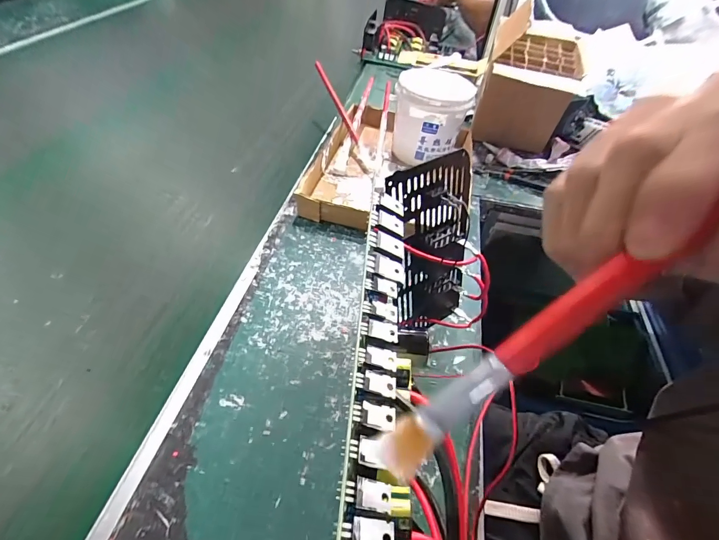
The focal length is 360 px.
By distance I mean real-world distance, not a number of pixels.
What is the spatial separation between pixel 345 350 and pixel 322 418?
0.07 meters

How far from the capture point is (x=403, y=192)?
281 millimetres

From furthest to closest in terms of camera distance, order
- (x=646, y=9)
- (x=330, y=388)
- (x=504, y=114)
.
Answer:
(x=646, y=9) → (x=504, y=114) → (x=330, y=388)

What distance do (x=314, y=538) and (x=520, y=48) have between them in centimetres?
76.1

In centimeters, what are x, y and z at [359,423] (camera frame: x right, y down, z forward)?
(0.0, 6.4, 14.9)

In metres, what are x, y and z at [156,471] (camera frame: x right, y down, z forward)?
(-0.163, 0.162, 0.289)

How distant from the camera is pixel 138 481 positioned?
0.934 feet

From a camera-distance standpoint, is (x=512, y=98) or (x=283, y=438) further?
(x=512, y=98)

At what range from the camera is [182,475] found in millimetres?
287

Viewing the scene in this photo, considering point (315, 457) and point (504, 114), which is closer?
point (315, 457)

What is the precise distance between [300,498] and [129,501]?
13.0cm

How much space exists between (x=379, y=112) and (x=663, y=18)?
2.192 ft

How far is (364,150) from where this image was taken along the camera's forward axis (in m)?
0.63

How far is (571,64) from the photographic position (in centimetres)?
60.4

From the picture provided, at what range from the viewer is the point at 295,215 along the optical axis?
513 millimetres

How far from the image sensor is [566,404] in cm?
86.5

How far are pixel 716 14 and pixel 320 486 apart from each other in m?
1.16

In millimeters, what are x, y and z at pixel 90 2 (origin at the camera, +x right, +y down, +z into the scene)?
(-868, -861, 1157)

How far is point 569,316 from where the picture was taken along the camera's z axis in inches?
4.34

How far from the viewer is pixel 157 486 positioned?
28.2 cm

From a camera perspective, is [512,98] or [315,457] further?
[512,98]

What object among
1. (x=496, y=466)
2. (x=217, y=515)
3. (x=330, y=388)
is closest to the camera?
(x=217, y=515)

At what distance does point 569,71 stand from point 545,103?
13.1 cm
